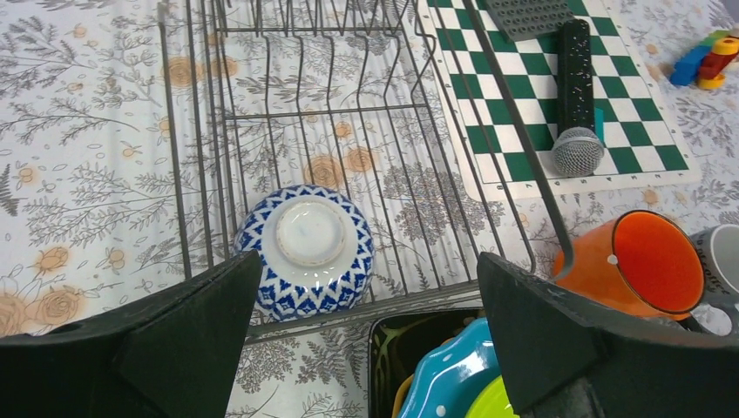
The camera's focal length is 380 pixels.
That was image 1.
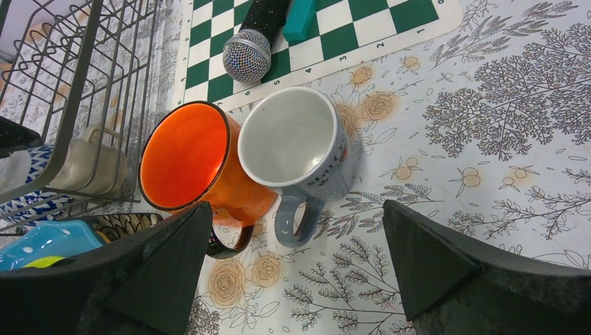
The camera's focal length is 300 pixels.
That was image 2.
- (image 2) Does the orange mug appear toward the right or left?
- Left.
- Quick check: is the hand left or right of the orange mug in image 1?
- Left.
